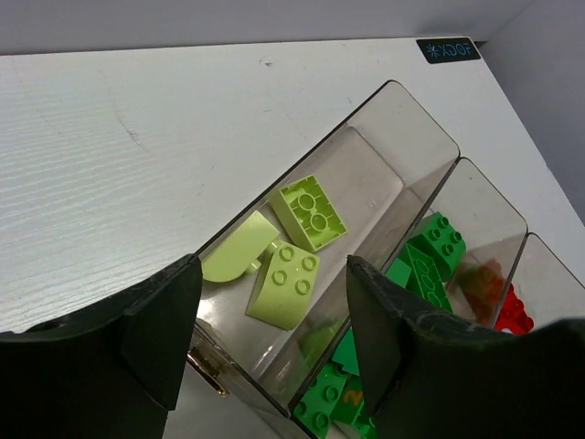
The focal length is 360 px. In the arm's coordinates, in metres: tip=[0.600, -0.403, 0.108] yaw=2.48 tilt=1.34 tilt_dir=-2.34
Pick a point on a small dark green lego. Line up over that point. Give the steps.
Small dark green lego: pixel (435, 237)
Going straight down, the gripper lands at: (220, 302)
Error right in the picture ≈ 0.157 m
Error up in the picture ≈ 0.059 m
Picture right, in the arm's axes = (cos(yaw), sin(yaw)) = (cos(2.48), sin(2.48)) = (-0.789, 0.614)
Picture up, in the arm's axes = (-sin(yaw), cos(yaw)) = (-0.614, -0.789)
Move = error right * picture right + error up * picture up = 0.157 * (-0.789, 0.614) + 0.059 * (-0.614, -0.789) = (-0.160, 0.050) m
New position = tip + move = (0.600, -0.403) + (-0.160, 0.050) = (0.440, -0.353) m
Distance to move = sqrt((-0.160)^2 + 0.050^2) = 0.168 m
Already lined up (within 0.02 m)? 0.168 >= 0.02, so no
